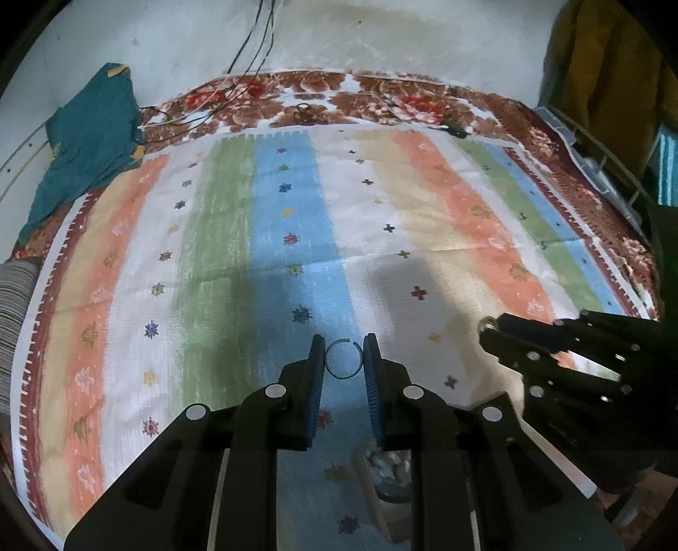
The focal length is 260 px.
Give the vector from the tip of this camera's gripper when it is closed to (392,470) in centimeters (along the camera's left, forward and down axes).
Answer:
(-4.5, 5.9, 14.1)

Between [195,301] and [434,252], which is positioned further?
[434,252]

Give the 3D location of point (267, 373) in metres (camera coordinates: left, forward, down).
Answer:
(0.076, 0.242, 0.094)

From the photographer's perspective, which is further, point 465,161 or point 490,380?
point 465,161

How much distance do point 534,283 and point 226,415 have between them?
0.443 metres

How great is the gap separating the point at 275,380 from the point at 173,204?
0.349 meters

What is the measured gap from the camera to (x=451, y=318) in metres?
0.294

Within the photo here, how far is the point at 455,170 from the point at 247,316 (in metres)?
0.502

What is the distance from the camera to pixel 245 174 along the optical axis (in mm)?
419

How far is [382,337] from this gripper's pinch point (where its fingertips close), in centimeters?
15.5

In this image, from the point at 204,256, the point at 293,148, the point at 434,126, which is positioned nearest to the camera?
the point at 204,256

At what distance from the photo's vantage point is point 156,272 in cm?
29.2

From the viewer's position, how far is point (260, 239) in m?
0.340

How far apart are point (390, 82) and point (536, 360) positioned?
885 millimetres

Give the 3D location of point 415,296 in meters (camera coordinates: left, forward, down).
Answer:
(-0.087, 0.307, 0.020)

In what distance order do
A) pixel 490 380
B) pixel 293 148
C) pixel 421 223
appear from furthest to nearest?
1. pixel 293 148
2. pixel 421 223
3. pixel 490 380

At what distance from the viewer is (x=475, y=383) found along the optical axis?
24.9 centimetres

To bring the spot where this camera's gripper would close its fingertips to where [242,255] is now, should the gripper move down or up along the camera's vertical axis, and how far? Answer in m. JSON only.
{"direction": "up", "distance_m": 0.067}

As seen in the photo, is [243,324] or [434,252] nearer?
[243,324]

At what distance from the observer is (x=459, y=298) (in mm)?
310

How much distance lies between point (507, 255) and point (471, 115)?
0.605m

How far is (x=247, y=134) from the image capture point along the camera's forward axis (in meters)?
0.505

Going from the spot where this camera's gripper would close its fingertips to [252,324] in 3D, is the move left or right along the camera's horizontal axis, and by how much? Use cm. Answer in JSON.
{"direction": "left", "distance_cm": 9.9}

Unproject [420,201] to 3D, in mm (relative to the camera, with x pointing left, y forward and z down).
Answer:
(-130, 411, -130)

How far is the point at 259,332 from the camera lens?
0.267 meters

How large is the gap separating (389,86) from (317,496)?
951 mm

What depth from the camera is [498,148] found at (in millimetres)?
624
